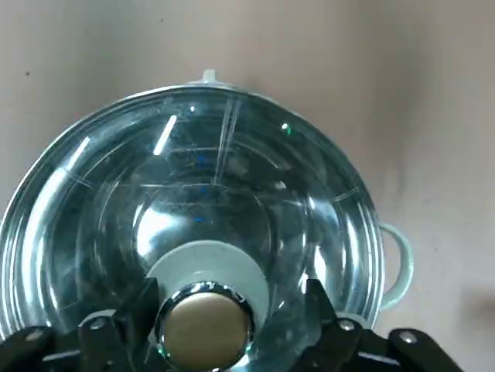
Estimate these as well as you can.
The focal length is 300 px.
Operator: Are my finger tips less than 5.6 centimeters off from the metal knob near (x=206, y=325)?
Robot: Yep.
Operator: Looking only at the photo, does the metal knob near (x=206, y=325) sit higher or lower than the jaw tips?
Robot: Lower.
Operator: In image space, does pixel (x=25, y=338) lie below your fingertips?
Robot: Yep.
